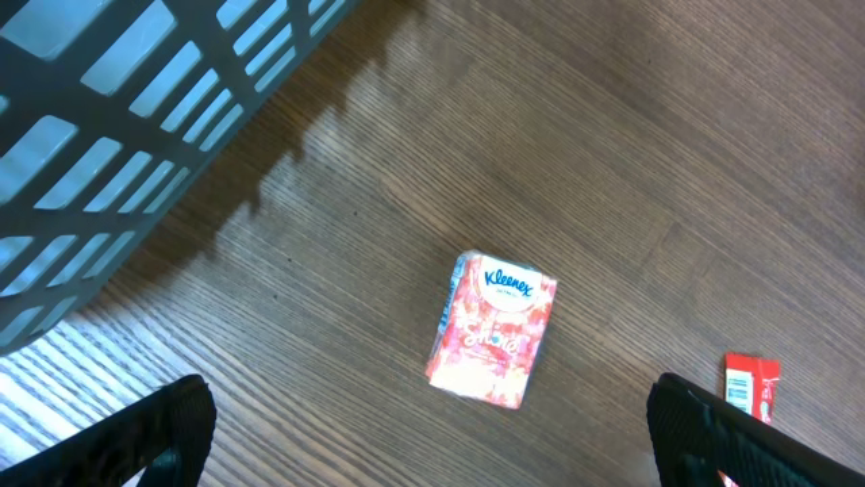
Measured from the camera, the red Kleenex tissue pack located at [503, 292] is 0.24 meters away.
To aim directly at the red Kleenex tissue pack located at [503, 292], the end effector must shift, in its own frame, down.
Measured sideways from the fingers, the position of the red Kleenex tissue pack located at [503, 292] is 0.04 meters right.
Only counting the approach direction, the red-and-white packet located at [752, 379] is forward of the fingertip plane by 0.15 meters.
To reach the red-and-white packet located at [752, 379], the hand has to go right.
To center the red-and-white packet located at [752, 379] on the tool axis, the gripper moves 0.21 meters right and 0.13 meters down.
